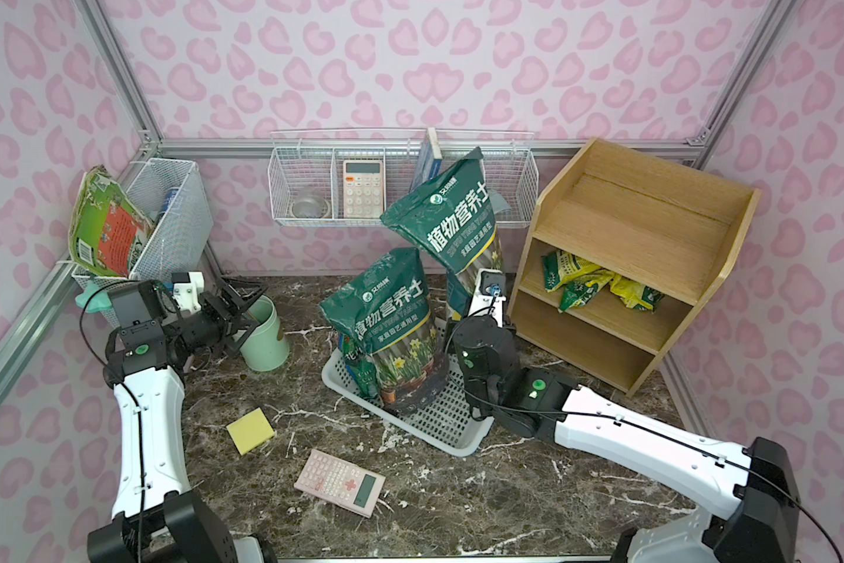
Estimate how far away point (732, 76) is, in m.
0.864
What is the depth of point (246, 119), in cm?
93.7
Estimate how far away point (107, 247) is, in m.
0.749
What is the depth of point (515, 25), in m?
0.815
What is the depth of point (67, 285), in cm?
68.5
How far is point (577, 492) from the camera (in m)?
0.850
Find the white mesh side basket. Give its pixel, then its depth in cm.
(180, 205), 89.0 cm
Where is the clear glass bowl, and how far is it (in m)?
(302, 208), 0.984 m
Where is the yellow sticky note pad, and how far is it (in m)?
(247, 433), 0.936 m
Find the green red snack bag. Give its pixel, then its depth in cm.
(106, 231), 74.4 cm
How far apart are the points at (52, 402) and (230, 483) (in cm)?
33.8
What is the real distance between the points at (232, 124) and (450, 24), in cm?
49.0
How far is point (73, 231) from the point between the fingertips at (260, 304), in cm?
29.1
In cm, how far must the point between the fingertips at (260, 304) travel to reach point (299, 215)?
29.7
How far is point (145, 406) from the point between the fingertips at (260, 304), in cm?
30.3
